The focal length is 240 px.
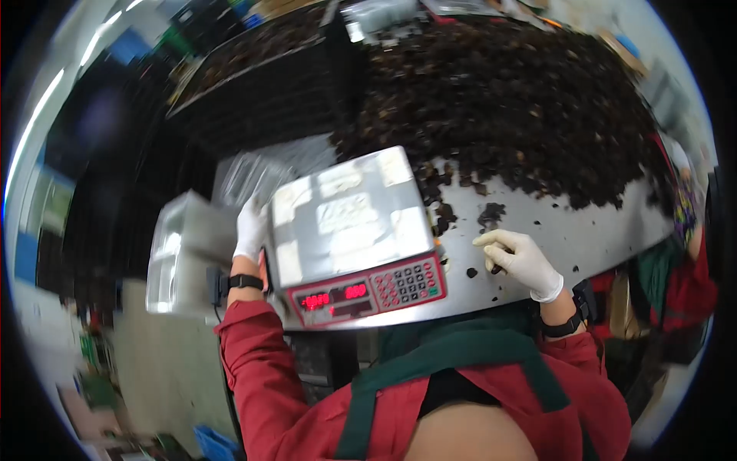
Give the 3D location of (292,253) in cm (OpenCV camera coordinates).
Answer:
(-13.8, 5.4, 43.5)

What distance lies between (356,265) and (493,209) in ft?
1.072

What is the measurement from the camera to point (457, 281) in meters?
0.451

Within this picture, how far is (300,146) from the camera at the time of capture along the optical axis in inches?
25.65

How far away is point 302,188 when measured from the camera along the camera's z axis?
0.476 meters

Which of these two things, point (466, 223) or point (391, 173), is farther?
point (466, 223)

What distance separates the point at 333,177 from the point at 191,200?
13.20 inches

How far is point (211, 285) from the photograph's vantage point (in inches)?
13.57

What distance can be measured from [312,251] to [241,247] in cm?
13.9

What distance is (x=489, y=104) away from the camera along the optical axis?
17.52 inches

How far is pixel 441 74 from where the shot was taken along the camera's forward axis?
0.466 meters

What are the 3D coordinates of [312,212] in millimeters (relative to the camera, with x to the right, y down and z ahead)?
(-102, -26, 451)

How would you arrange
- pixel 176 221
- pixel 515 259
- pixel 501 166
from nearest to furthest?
pixel 515 259
pixel 176 221
pixel 501 166

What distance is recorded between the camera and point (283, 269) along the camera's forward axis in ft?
1.409

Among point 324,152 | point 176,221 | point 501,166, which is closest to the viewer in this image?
point 176,221

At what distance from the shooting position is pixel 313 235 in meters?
0.434

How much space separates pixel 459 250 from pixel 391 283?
164 mm

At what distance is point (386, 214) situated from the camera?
0.412m

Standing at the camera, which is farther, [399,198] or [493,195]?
[493,195]

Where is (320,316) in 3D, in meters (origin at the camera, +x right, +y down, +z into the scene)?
(-0.089, 0.183, 0.449)

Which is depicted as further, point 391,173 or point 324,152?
point 324,152

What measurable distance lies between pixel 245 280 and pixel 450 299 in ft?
1.295

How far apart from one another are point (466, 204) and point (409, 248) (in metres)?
0.205
